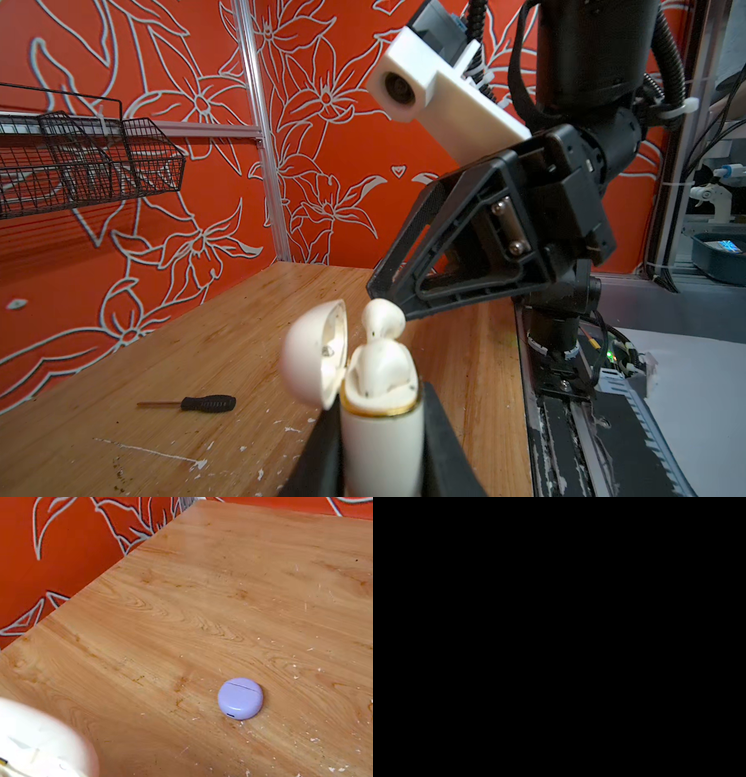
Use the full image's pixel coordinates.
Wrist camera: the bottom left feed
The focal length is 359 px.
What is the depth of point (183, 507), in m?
0.88
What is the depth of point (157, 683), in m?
0.48
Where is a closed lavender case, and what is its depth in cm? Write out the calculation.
Pixel: (241, 698)
Edge pixels: (219, 691), (262, 705)
Size in pixels = √((262 − 219)² + (705 − 691)²) = 45 px
Real size ≈ 4.9 cm
Distance = focal length × real size ÷ size in pixels = 359 × 4.9 ÷ 45 = 39.1 cm
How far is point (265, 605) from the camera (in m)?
0.52
